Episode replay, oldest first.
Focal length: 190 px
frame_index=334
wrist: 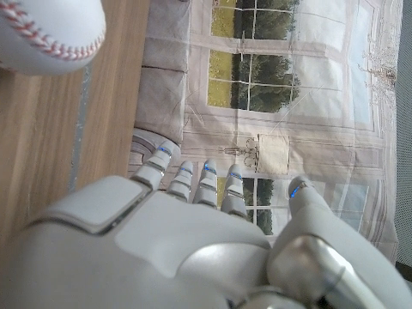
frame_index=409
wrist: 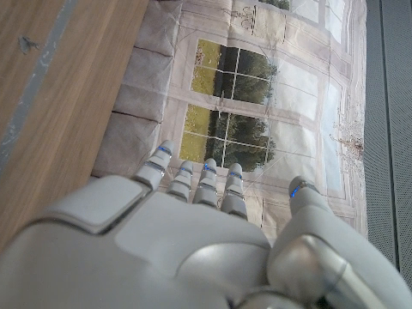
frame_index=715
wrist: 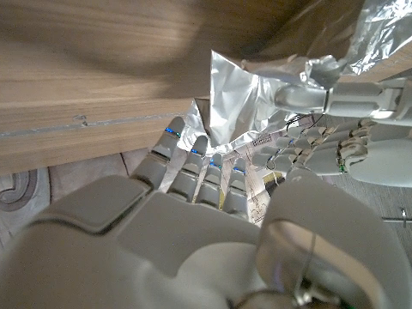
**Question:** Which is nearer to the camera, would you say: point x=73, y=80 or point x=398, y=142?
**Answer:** point x=398, y=142

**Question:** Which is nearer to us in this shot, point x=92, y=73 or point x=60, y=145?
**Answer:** point x=92, y=73

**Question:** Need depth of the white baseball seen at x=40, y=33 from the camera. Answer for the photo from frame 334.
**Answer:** 10.1 cm

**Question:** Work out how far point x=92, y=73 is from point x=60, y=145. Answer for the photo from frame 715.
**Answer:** 22.7 cm

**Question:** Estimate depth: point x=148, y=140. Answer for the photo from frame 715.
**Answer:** 49.2 cm

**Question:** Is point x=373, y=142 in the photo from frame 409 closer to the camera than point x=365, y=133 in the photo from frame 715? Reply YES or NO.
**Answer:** NO

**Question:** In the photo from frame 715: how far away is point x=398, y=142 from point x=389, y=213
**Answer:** 195.7 cm

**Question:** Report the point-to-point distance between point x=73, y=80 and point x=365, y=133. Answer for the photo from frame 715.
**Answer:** 25.8 cm

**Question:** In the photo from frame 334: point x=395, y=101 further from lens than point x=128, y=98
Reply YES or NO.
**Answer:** YES

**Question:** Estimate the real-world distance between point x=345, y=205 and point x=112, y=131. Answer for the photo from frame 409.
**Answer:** 72.3 cm

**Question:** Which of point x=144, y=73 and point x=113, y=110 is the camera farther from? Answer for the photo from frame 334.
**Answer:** point x=144, y=73

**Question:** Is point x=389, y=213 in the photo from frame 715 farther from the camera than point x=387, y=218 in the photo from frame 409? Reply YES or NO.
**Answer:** YES

